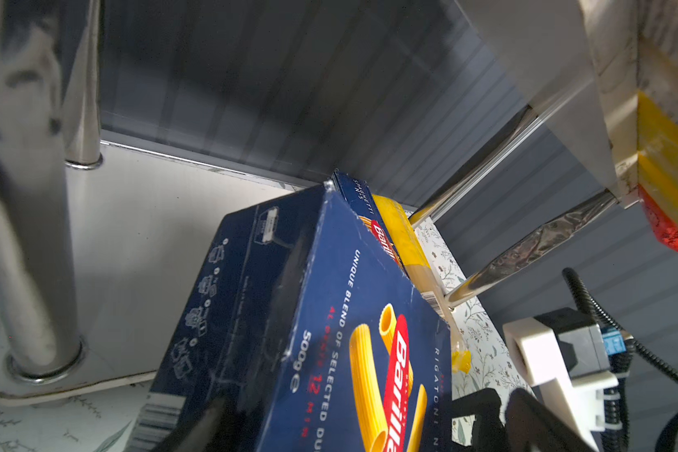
Do we move right or left to line up with the wide Barilla box at column 309, row 333?
(1) left (2) right
Answer: 1
How much more must the gripper move forward for its fingers to be level with the wide Barilla box at column 309, row 333?
(1) 2.9 cm (2) 11.1 cm (3) 5.6 cm (4) 1.4 cm
Answer: 4
